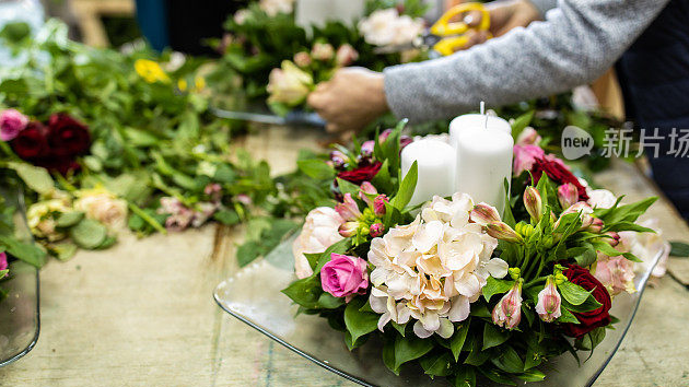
**How far apart, point to point, are the white candle in wreath at (483,164) and the bouquet on table at (464,258)?**
approx. 5.0 inches

**What's the overall length of the scissors?**
approx. 7.1 inches

**i need the depth for the cream hydrangea flower at (432,268)**
approx. 44.0 inches

**Which is nearer to the camera, would you say: the bouquet on table at (464,258) or the scissors?**
the bouquet on table

**Is the cream hydrangea flower at (432,268) more than 9.8 inches wide, edge to edge?**
nope

**Set the gripper width for the white candle in wreath at (483,164): how wide is it?**
approx. 2.5 inches

**length the cream hydrangea flower at (432,268) please**
approx. 6.5 inches

